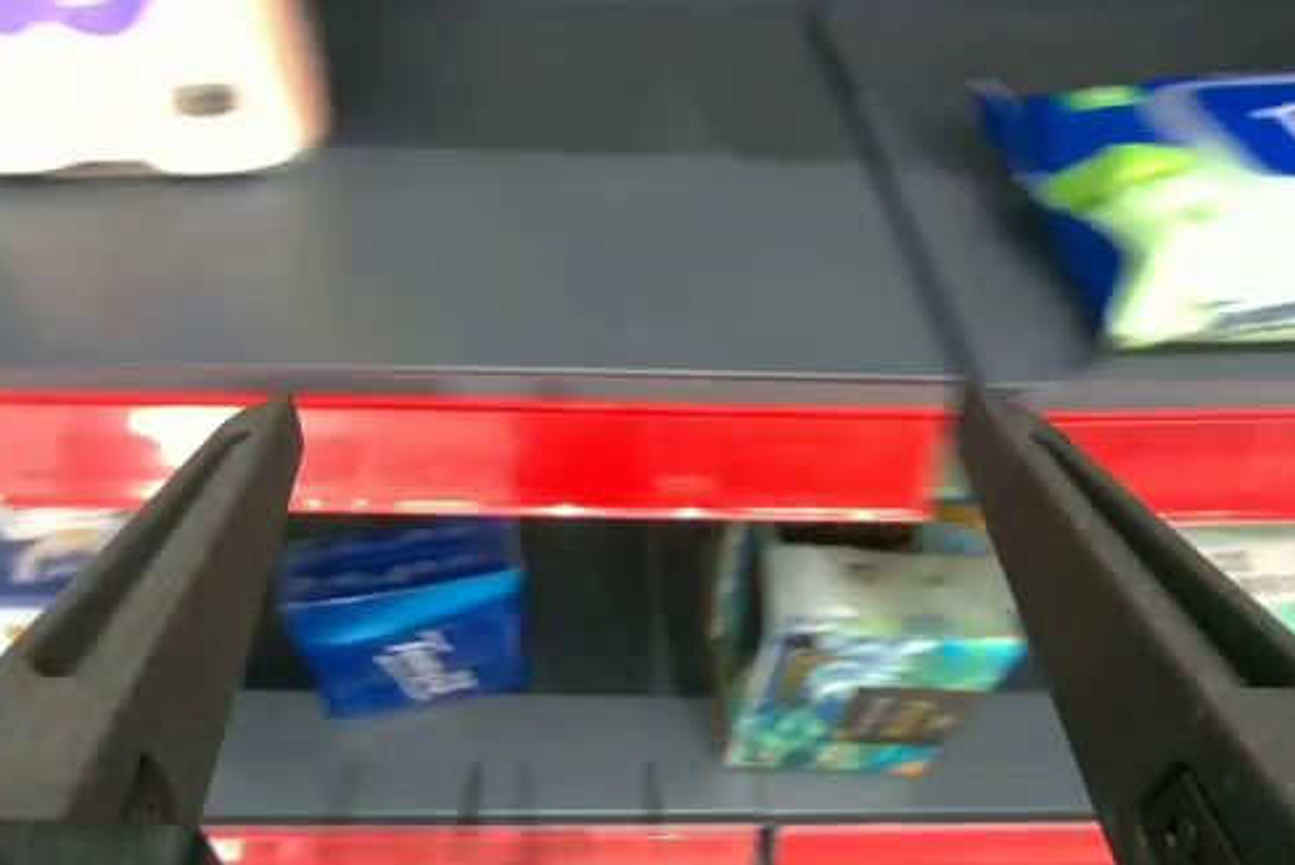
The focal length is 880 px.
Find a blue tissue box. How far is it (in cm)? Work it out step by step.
Location: (400, 599)
Opposite edges: (292, 634), (519, 602)
Size in pixels = sqrt((519 - 292)^2 + (634 - 602)^2) = 229 px
Physical size ≈ 14.4 cm
Depth = focal length * physical size / size in pixels = 880 * 14.4 / 229 = 55.3 cm
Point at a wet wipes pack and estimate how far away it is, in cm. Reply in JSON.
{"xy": [1217, 186], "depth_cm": 27.1}
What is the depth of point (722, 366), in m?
0.280
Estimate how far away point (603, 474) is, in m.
0.281
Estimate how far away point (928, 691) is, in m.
0.505
